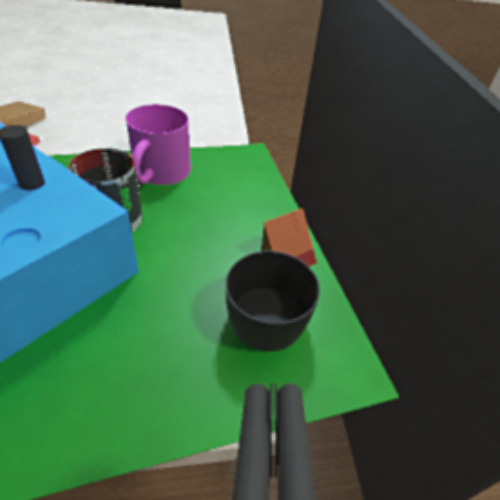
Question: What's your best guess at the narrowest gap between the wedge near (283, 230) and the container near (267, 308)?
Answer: 1.7 cm

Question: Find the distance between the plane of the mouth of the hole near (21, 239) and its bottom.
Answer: 0.4 cm

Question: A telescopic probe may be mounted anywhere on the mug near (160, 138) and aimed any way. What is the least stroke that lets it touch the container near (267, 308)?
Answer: 17.3 cm

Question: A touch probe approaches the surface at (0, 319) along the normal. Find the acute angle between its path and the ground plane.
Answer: 0°

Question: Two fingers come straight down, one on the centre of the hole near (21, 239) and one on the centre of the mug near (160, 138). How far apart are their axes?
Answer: 22.8 cm

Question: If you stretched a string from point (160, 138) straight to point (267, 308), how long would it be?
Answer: 23.0 cm

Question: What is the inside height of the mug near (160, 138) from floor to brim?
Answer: 6.6 cm

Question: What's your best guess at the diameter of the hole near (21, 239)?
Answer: 2.6 cm

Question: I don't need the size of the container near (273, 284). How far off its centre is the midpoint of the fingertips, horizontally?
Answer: 15.1 cm

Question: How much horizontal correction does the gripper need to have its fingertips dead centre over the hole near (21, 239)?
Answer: 24.0 cm

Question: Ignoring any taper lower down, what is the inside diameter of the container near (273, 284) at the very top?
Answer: 7.7 cm

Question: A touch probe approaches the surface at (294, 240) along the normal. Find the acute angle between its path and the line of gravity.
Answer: 50°

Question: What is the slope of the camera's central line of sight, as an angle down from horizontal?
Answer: 44°

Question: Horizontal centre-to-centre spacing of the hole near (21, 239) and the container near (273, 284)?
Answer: 19.4 cm

